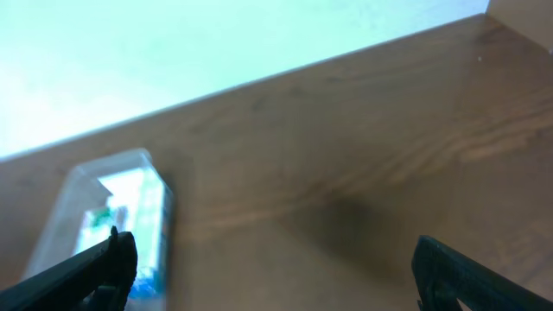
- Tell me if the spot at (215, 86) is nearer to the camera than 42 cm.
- no
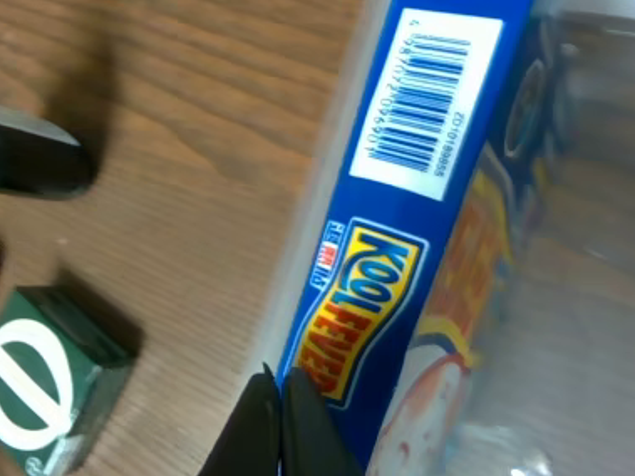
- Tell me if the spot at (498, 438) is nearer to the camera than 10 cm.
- no
